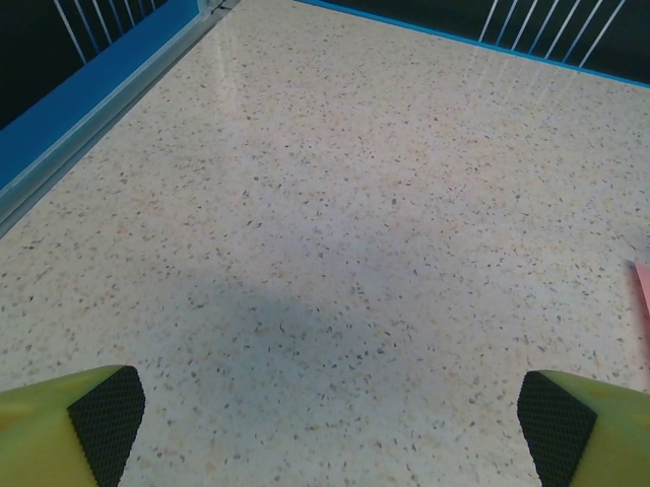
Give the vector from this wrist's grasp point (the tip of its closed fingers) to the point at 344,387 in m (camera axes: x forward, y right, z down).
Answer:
(0.113, 0.009, 0.041)

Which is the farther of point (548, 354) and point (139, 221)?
point (139, 221)

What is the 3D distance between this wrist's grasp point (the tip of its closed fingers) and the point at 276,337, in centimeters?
13.0

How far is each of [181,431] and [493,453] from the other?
15.3 centimetres

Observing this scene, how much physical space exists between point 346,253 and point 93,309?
0.494 feet

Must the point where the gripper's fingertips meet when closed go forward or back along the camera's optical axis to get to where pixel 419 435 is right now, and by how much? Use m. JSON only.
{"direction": "forward", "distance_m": 0.102}

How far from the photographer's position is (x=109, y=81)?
0.34m

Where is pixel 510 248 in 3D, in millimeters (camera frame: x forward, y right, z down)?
(266, 125, 3)

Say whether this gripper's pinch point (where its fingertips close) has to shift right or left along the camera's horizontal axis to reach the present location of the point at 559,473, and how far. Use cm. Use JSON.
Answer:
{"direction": "right", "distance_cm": 4.6}

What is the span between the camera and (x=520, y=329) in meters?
0.23

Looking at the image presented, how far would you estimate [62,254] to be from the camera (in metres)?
0.24

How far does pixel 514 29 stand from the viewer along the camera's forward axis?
0.42 m

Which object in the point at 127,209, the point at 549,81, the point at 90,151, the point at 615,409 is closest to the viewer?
the point at 615,409

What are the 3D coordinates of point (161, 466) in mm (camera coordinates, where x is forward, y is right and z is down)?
(180, -75, 103)

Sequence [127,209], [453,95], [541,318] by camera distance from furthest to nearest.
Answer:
[453,95], [127,209], [541,318]

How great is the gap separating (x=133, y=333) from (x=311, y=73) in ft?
0.89

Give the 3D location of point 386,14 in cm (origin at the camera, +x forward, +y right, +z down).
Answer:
(45.2, 7.1, -26.3)

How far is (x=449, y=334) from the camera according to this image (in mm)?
227

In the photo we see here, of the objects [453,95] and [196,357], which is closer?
[196,357]

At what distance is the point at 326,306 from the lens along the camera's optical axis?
0.23 meters

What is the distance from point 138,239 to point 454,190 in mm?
221

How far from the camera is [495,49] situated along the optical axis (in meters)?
0.43

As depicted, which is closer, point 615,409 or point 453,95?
point 615,409

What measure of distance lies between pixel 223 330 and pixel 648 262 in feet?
0.93

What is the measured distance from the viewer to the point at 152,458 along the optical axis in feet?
0.59

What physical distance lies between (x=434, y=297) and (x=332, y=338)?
68mm

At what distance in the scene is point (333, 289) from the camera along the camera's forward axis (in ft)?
0.78
